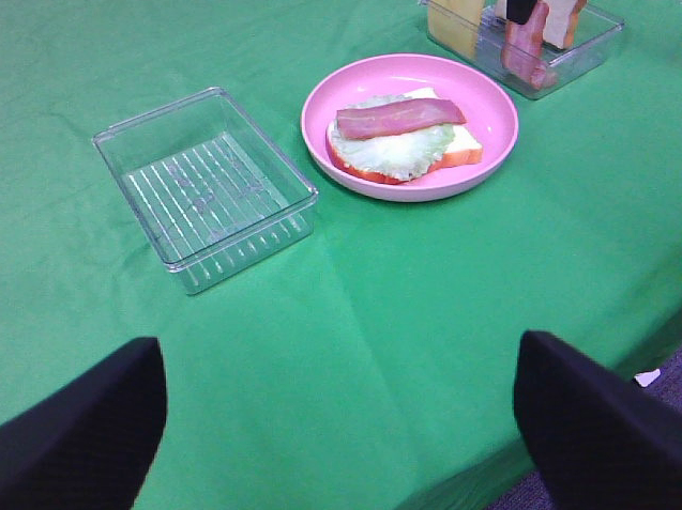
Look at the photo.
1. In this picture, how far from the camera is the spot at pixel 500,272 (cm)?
43 cm.
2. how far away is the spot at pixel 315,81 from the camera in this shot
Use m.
0.61 m.
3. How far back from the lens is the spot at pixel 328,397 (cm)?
37 cm.
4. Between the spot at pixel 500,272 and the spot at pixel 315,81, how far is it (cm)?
32 cm.
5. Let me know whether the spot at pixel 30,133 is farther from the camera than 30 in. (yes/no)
No.
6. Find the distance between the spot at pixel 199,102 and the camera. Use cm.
52 cm.
